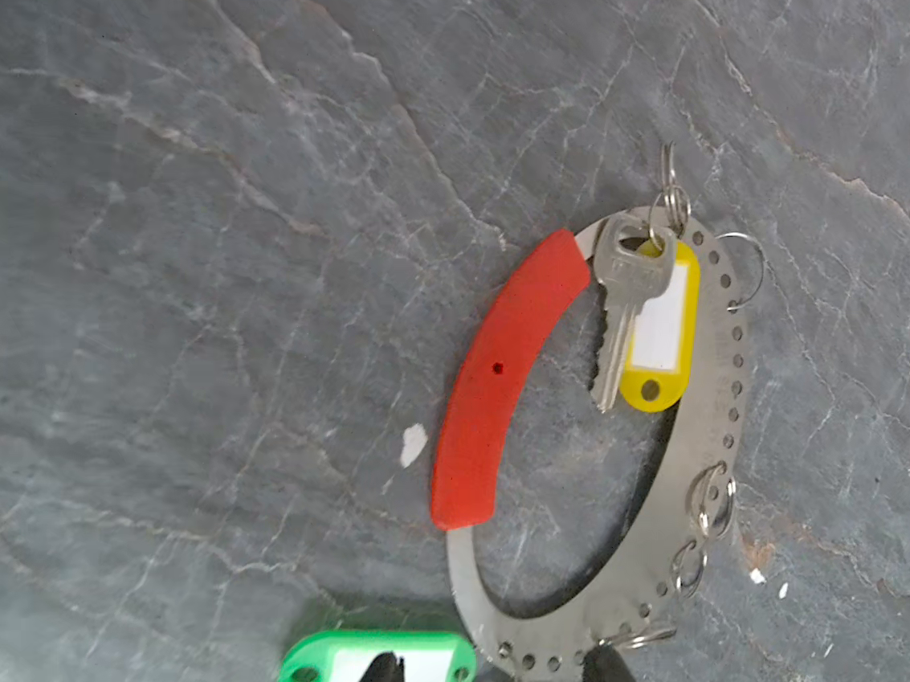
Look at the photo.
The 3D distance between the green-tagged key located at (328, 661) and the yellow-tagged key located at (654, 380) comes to 11.4 cm.
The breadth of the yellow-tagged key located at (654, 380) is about 1.9 cm.
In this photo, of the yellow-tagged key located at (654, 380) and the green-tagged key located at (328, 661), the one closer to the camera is the green-tagged key.
